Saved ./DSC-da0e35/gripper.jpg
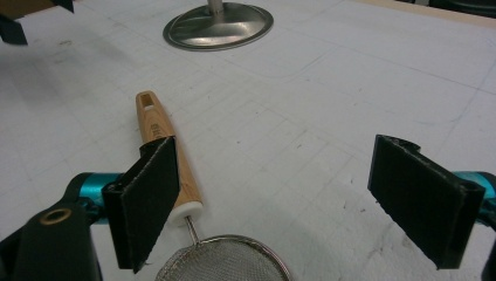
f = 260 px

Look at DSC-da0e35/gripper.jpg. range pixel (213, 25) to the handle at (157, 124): 19.9 centimetres
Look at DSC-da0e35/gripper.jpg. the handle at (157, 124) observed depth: 18.0 centimetres
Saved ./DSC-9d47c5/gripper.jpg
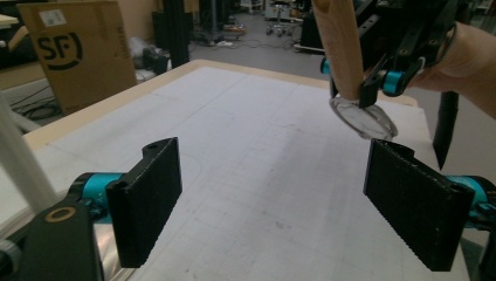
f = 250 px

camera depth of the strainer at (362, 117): 22.0 centimetres
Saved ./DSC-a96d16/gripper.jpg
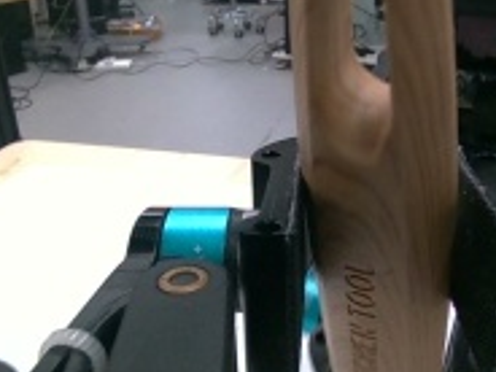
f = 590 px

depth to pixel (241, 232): 7.8 centimetres
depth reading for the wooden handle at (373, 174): 8.5 centimetres
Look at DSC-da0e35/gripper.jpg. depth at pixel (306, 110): 20.8 centimetres
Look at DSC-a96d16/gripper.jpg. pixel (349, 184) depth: 8.7 centimetres
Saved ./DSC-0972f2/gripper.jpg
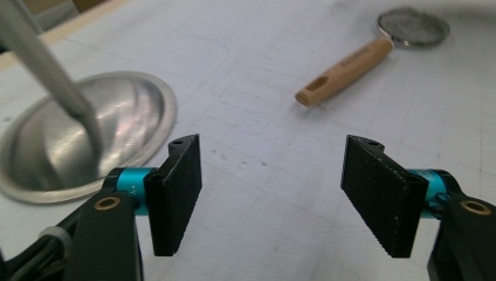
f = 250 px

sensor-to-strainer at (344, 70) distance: 21.0 centimetres
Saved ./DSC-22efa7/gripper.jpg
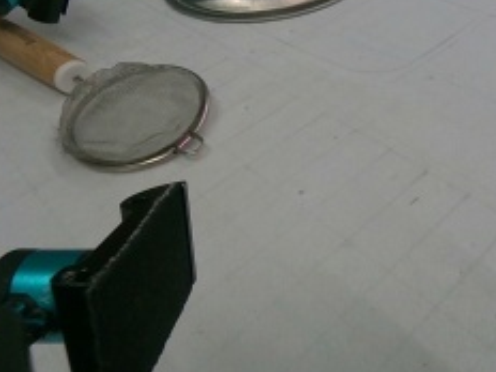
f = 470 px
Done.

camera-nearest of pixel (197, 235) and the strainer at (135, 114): pixel (197, 235)
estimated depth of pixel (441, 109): 20.5 centimetres
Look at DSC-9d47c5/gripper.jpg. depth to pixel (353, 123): 23.4 centimetres
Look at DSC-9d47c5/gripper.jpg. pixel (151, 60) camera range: 227.3 centimetres
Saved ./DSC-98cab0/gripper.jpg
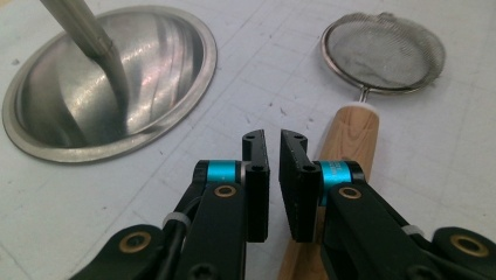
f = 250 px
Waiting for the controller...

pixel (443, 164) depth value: 12.4 centimetres
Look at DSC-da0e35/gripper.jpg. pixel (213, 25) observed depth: 32.3 centimetres
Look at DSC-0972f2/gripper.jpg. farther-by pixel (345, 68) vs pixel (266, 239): 6.4 centimetres
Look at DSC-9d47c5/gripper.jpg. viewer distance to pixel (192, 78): 57.9 centimetres
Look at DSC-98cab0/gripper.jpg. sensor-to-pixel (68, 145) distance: 14.6 centimetres
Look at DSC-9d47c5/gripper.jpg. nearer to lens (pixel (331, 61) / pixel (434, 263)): pixel (434, 263)
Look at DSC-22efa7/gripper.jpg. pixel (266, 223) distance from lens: 17.7 centimetres
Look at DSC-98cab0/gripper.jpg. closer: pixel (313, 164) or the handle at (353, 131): pixel (313, 164)
